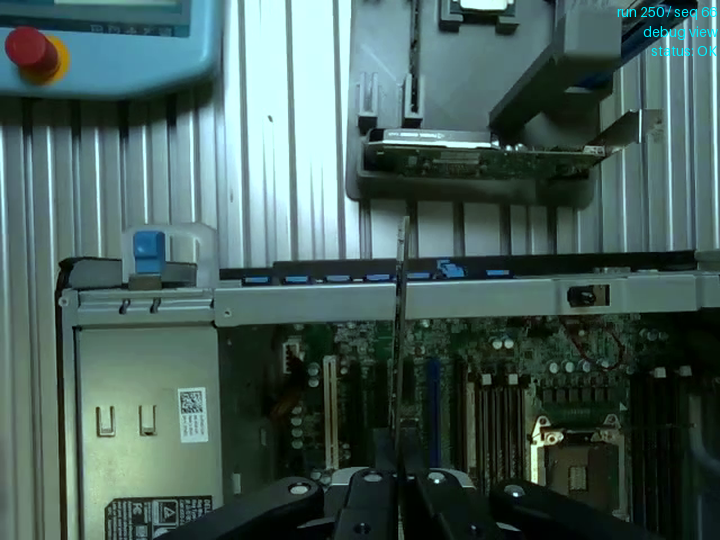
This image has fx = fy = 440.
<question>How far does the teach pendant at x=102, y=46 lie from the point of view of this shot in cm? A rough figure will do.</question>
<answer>33</answer>
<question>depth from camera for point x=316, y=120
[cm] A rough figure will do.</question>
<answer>37</answer>
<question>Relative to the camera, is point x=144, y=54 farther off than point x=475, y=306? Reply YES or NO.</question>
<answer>YES</answer>
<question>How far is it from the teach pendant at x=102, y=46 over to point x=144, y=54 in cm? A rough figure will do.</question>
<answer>3</answer>
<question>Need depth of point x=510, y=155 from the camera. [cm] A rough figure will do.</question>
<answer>30</answer>
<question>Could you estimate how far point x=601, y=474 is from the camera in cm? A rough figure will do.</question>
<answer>36</answer>
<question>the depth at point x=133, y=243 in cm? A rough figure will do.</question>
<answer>21</answer>
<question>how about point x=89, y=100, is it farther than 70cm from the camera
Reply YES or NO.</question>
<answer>NO</answer>
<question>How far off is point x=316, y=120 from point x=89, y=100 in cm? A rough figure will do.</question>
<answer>19</answer>
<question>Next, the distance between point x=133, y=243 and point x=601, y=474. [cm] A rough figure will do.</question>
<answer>38</answer>
